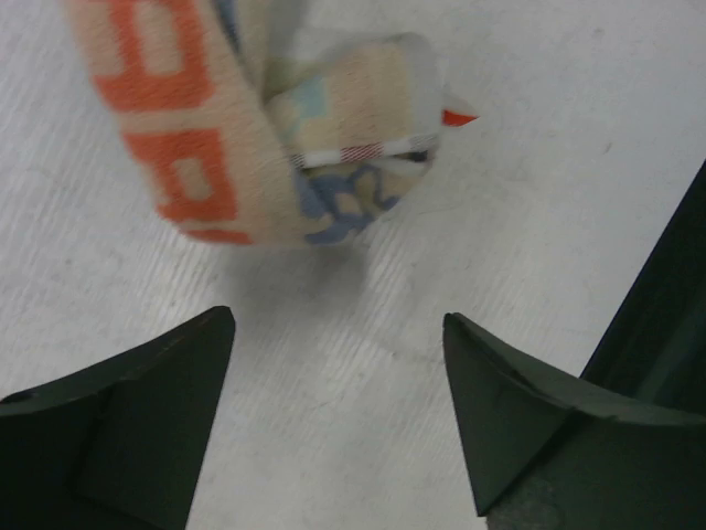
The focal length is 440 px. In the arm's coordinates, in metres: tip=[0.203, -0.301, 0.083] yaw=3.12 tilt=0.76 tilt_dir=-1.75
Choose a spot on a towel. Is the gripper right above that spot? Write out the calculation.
Towel: at (354, 124)
Where the gripper would land: (322, 285)
Gap right in the image ≈ 0.010 m
Gap up in the image ≈ 0.070 m
Image right, in the arm's axes = (cos(yaw), sin(yaw)) = (cos(3.12), sin(3.12)) = (-1.000, 0.022)
Image up, in the arm's axes = (-sin(yaw), cos(yaw)) = (-0.022, -1.000)
Move = gap right × image right + gap up × image up = 0.010 × (-1.000, 0.022) + 0.070 × (-0.022, -1.000) = (-0.012, -0.070) m
New position = tip + move = (0.203, -0.301) + (-0.012, -0.070) = (0.191, -0.371) m
Distance to move = √((-0.012)² + (-0.070)²) = 0.071 m
Lined up (within 0.02 m)? 0.071 ≥ 0.02, so no
